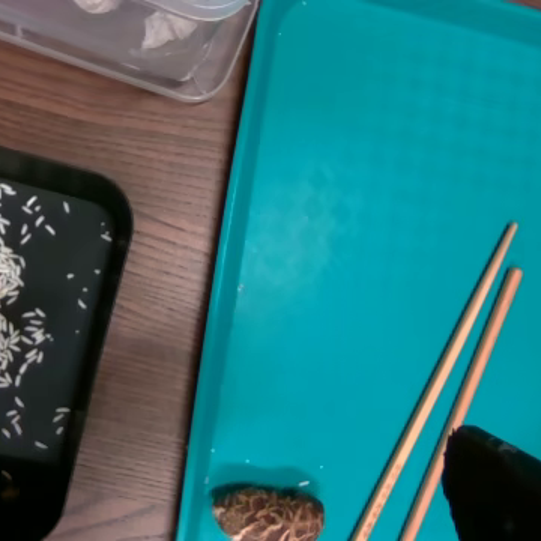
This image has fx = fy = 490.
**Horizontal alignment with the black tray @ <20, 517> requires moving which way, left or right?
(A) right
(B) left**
(B)

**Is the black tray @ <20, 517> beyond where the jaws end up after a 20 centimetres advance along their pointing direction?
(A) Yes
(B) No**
(B)

